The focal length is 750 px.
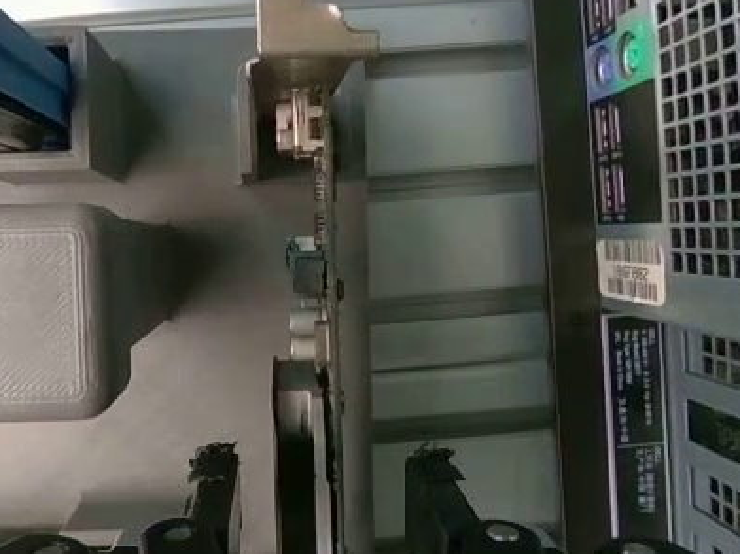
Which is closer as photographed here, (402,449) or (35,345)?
(35,345)

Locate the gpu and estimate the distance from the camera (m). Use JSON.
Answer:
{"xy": [309, 362], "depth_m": 0.171}

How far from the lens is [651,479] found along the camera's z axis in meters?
0.243

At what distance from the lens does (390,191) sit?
244mm

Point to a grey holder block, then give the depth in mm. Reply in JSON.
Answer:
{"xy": [248, 131], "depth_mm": 192}

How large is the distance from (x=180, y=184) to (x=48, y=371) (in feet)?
0.477

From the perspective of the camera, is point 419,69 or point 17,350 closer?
point 17,350

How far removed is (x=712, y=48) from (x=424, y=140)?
92 millimetres

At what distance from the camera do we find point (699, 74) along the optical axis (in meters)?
0.180

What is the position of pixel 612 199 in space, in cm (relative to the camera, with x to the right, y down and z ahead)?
(6.9, -2.3, 22.4)

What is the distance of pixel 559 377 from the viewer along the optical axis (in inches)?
9.42

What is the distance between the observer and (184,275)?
9.14 inches

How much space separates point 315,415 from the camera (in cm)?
16.5

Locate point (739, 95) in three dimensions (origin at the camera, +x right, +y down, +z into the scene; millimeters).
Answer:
(79, -39, 169)

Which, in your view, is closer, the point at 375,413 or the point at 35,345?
the point at 35,345

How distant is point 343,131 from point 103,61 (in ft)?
0.253

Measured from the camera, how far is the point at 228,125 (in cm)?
23.2

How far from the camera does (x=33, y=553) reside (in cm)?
9.6

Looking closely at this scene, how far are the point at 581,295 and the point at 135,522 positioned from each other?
0.152m
